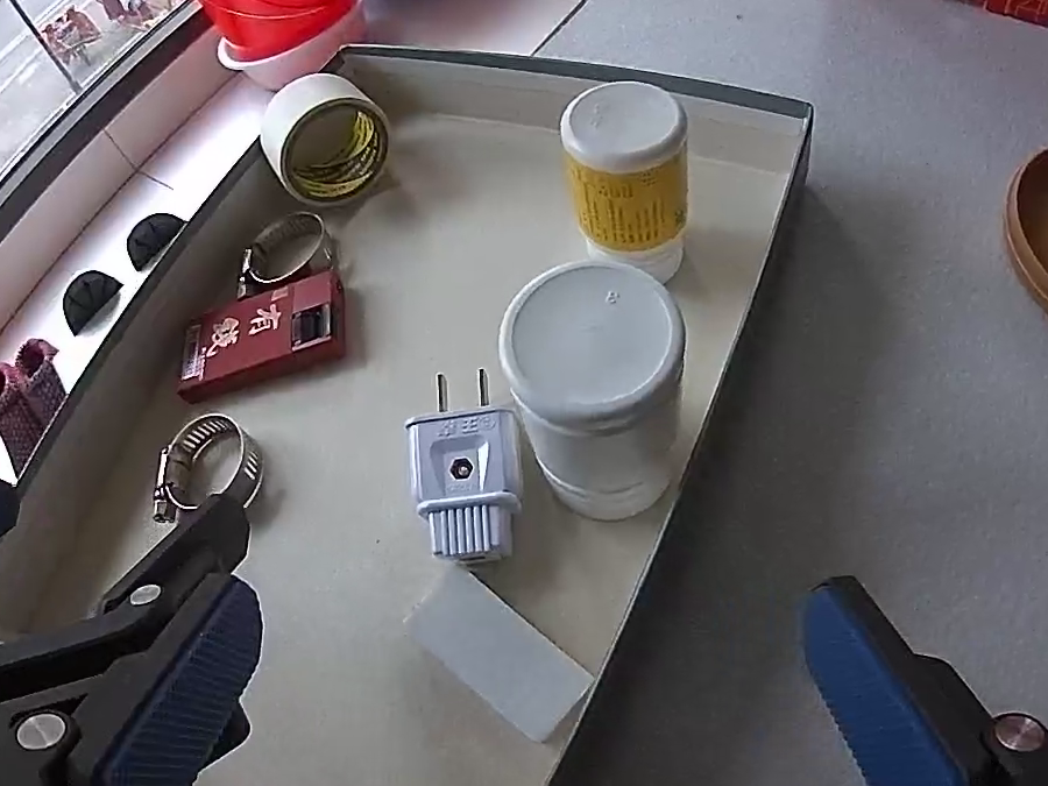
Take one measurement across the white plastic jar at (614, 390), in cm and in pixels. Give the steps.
Actual span: about 3.5 cm
Endpoints: (508, 382), (679, 396)
Apparent span = sqrt((679 - 508)^2 + (396 - 382)^2) = 172 px
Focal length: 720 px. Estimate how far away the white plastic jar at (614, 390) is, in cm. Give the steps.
Depth = focal length * actual span / apparent span = 720 * 3.5 / 172 = 14.7 cm
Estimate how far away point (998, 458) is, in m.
0.185
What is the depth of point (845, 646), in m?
0.094
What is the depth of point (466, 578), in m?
0.187
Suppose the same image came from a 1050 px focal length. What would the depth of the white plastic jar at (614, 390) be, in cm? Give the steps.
Depth = focal length * actual span / apparent span = 1050 * 3.5 / 172 = 21.4 cm
